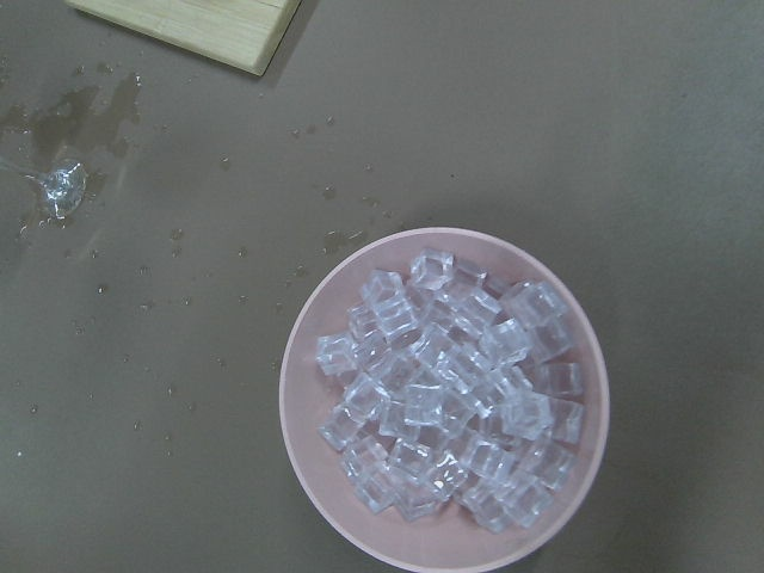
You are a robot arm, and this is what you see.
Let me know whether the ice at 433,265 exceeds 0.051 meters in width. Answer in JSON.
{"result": false}
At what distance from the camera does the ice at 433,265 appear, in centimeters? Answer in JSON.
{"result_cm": 36.6}
